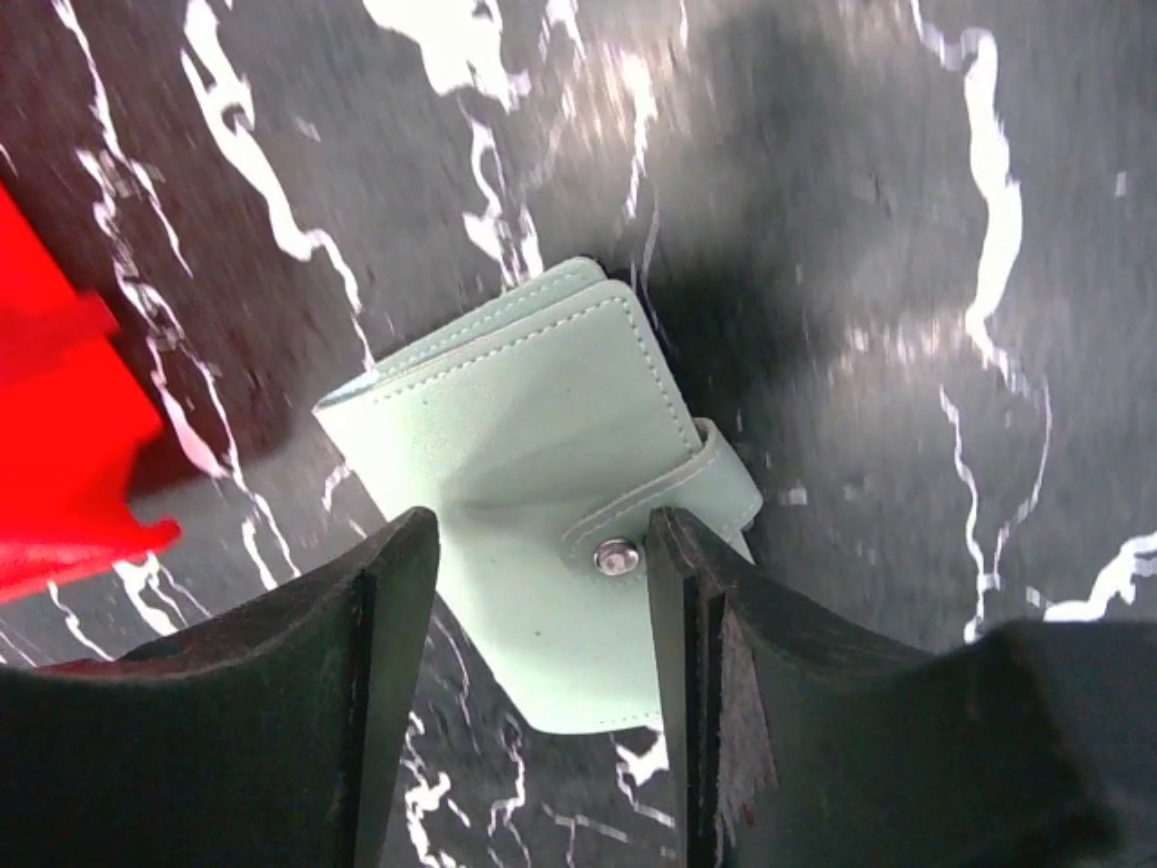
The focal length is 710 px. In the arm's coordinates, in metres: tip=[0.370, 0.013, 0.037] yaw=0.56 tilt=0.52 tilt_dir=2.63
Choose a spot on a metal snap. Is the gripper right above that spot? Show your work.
Metal snap: pixel (615, 556)
Going straight down, the gripper lands at: (547, 509)
Offset right in the image ≈ 0.015 m
Offset up in the image ≈ -0.010 m
Image right, in the arm's axes = (cos(yaw), sin(yaw)) = (cos(0.56), sin(0.56)) = (0.847, 0.531)
Image up, in the arm's axes = (-sin(yaw), cos(yaw)) = (-0.531, 0.847)
Move = offset right × image right + offset up × image up = 0.015 × (0.847, 0.531) + (-0.010) × (-0.531, 0.847) = (0.018, -0.001) m
New position = tip + move = (0.370, 0.013) + (0.018, -0.001) = (0.388, 0.012) m
Distance to move = √(0.018² + (-0.001)²) = 0.018 m
Lined up (within 0.02 m)? 0.018 < 0.02, so yes
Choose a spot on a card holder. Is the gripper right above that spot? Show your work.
Card holder: pixel (516, 471)
Going straight down, the gripper lands at: (547, 509)
Offset right in the image ≈ -0.006 m
Offset up in the image ≈ 0.009 m
Image right, in the arm's axes = (cos(yaw), sin(yaw)) = (cos(0.56), sin(0.56)) = (0.847, 0.531)
Image up, in the arm's axes = (-sin(yaw), cos(yaw)) = (-0.531, 0.847)
Move = offset right × image right + offset up × image up = -0.006 × (0.847, 0.531) + 0.009 × (-0.531, 0.847) = (-0.010, 0.004) m
New position = tip + move = (0.370, 0.013) + (-0.010, 0.004) = (0.360, 0.017) m
Distance to move = √((-0.010)² + 0.004²) = 0.011 m
Lined up (within 0.02 m)? 0.011 < 0.02, so yes
